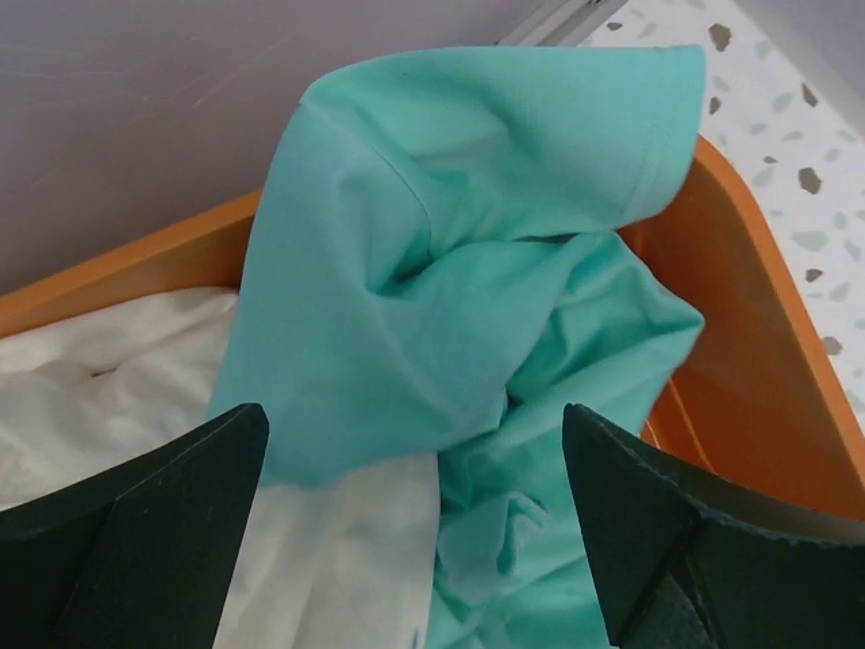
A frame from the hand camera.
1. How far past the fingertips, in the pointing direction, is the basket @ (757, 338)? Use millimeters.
Approx. 62 mm.
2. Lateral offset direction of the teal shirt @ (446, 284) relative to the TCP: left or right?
My answer: right.
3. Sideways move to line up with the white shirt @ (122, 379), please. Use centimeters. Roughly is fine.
About 10 cm left.
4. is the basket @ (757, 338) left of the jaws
no
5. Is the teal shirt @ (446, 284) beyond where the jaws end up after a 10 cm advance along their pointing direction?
no
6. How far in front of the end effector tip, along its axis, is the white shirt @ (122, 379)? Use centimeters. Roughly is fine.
Around 3 cm to go.
